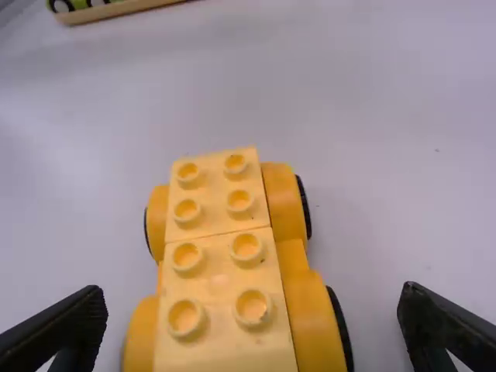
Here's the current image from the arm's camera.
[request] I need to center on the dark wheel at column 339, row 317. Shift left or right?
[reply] right
